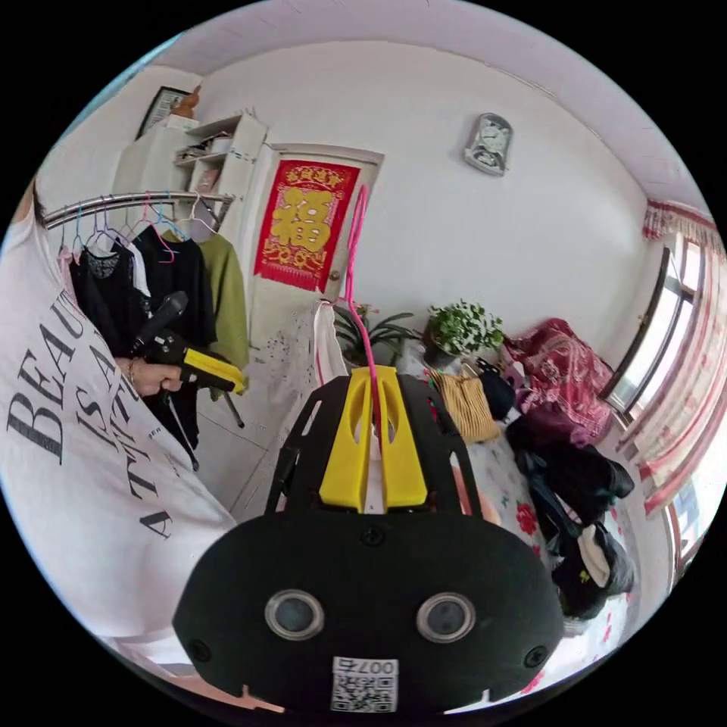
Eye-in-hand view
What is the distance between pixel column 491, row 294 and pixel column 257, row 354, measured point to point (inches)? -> 73.2 in.
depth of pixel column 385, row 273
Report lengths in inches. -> 46.8 in.
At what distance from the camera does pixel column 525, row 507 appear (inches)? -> 20.9 in.
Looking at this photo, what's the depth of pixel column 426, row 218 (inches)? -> 38.2 in.
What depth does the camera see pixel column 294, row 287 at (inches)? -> 55.5 in.
